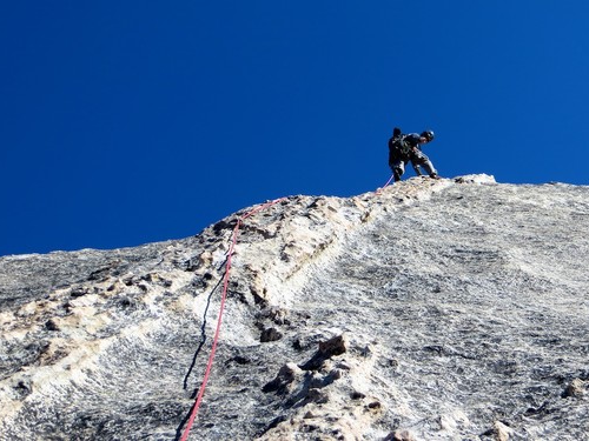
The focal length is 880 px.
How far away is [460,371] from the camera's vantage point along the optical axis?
9177 millimetres

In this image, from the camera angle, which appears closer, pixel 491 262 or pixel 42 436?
pixel 42 436

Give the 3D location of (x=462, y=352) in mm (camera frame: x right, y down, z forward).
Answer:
(1852, 1456, 9684)

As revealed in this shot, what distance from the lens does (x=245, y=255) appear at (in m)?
12.9

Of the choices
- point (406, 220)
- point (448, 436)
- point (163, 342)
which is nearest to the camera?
point (448, 436)

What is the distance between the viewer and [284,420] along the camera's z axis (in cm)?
755

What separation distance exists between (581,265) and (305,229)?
4.69 meters

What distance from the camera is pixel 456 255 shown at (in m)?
14.5

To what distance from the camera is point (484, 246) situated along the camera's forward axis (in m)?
15.2

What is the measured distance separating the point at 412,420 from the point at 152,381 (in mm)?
2891

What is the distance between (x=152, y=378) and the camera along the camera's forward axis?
9.27 m

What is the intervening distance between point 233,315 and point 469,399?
362 centimetres

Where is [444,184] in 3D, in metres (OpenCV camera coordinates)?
(3.68, -0.90, 21.52)

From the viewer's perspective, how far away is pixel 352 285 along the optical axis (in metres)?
12.6

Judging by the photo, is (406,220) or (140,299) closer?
(140,299)

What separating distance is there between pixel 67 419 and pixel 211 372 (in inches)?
65.9

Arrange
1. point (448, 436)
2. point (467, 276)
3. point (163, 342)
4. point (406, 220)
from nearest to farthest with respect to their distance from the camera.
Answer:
1. point (448, 436)
2. point (163, 342)
3. point (467, 276)
4. point (406, 220)

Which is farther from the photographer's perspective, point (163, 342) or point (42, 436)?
point (163, 342)

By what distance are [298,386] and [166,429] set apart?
4.33ft

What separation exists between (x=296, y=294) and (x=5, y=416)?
16.3 feet

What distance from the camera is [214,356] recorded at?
9.72 meters

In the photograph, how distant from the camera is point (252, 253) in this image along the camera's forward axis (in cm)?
1307

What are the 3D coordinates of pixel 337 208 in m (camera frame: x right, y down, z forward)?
(0.79, -0.22, 16.07)
